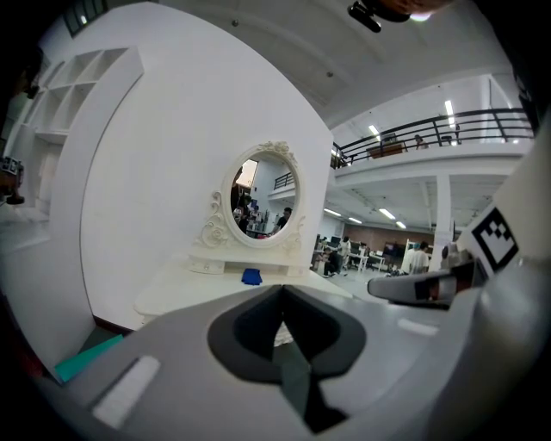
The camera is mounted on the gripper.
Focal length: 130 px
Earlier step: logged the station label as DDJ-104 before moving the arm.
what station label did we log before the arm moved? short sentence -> The logged station label was DDJ-104.
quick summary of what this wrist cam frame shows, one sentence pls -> A fisheye view past dark gripper fingers shows a white vanity with an ornate mirror against a white wall, with a busy open office and a railed upper level off to the right.
Which one is farther, camera-wise: the surface at (345,189) or the spot at (186,296)? -> surface at (345,189)
Can you tell how far the surface at (332,120) is from the camera? (Unit: metres) Digits only. -> 3.62
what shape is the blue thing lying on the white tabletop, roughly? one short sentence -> It's roughly a small square.
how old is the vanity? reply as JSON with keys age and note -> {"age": null, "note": "can't tell the vanity's age from a photo"}
